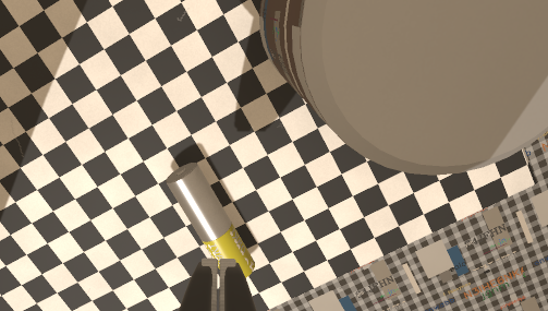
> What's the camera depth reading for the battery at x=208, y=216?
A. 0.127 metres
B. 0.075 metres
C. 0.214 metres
C
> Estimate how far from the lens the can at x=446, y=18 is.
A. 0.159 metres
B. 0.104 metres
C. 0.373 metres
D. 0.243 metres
B
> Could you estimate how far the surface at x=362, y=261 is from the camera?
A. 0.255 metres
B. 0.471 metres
A
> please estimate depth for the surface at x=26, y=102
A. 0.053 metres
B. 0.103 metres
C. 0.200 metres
C
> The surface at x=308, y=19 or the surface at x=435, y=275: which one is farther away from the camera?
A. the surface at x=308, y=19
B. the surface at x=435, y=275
B
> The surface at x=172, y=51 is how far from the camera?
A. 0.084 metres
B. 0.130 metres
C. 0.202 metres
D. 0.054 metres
C
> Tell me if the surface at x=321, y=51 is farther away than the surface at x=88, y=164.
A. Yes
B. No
B
